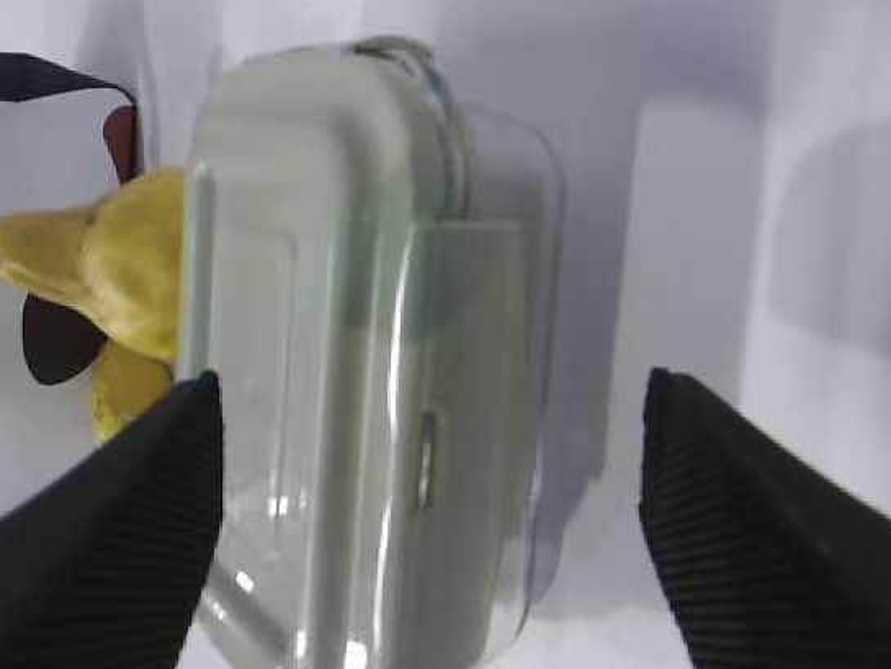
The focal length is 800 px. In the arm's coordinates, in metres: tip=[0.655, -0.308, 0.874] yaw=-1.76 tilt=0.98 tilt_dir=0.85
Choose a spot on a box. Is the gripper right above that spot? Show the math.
Box: at (352, 368)
Spot straight below the gripper: (674, 383)
Offset right in the image ~ -0.029 m
Offset up in the image ~ 0.006 m
Image right, in the arm's axes = (cos(yaw), sin(yaw)) = (cos(-1.76), sin(-1.76)) = (-0.188, -0.982)
Image up, in the arm's axes = (-sin(yaw), cos(yaw)) = (0.982, -0.188)
Move = offset right * image right + offset up * image up = -0.029 * (-0.188, -0.982) + 0.006 * (0.982, -0.188) = (0.011, 0.027) m
Target = tip + move = (0.655, -0.308) + (0.011, 0.027) = (0.666, -0.281) m
Length of the move = sqrt(0.011**2 + 0.027**2) = 0.029 m
Lined up (within 0.02 m)? 0.029 >= 0.02, so no
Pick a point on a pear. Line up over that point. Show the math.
Pear: at (113, 278)
Spot straight below the gripper: (674, 383)
Offset right in the image ~ -0.173 m
Offset up in the image ~ 0.020 m
Image right, in the arm's axes = (cos(yaw), sin(yaw)) = (cos(-1.76), sin(-1.76)) = (-0.188, -0.982)
Image up, in the arm's axes = (-sin(yaw), cos(yaw)) = (0.982, -0.188)
Move = offset right * image right + offset up * image up = -0.173 * (-0.188, -0.982) + 0.020 * (0.982, -0.188) = (0.052, 0.166) m
Target = tip + move = (0.655, -0.308) + (0.052, 0.166) = (0.707, -0.142) m
Length of the move = sqrt(0.052**2 + 0.166**2) = 0.174 m
Lined up before moving (within 0.02 m)? 0.174 >= 0.02, so no
